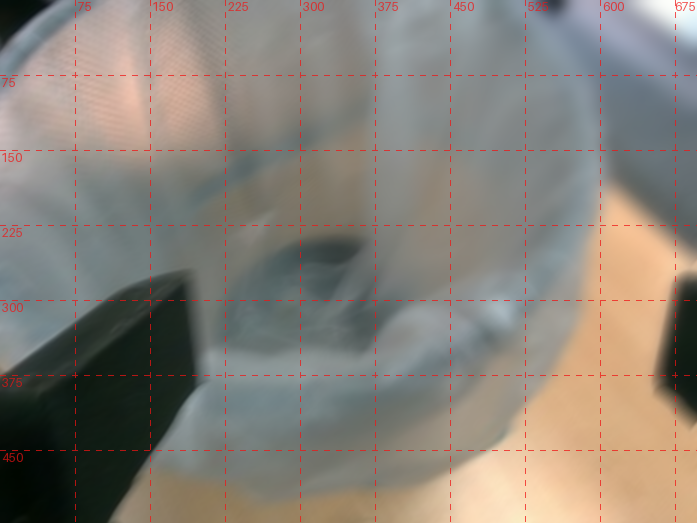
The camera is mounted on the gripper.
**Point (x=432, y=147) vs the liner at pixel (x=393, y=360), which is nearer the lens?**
The liner at pixel (x=393, y=360).

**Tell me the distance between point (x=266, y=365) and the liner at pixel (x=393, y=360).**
0.036 m.

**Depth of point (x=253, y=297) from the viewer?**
0.419 m.

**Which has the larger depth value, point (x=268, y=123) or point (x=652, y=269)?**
Point (x=652, y=269).

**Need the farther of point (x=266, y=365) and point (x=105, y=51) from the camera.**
Point (x=105, y=51).

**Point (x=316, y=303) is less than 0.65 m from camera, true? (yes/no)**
Yes.

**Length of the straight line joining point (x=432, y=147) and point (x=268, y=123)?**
0.110 m.

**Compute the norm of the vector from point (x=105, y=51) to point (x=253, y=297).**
0.234 m.

